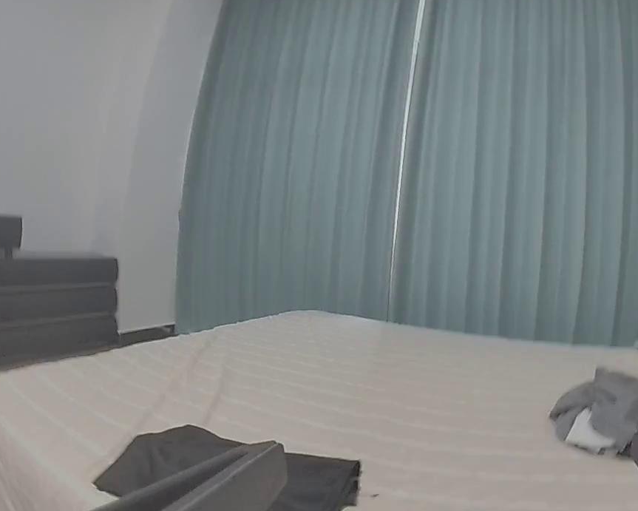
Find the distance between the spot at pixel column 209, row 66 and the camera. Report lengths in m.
2.806 m.
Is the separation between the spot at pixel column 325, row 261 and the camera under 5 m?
yes
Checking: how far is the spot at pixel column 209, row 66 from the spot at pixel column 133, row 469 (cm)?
approx 290.5 cm
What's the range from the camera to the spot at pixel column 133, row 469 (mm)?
Roughly 512 mm.
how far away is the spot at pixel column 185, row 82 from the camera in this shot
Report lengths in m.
Roughly 2.689 m from the viewpoint.
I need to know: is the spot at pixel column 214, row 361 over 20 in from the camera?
yes
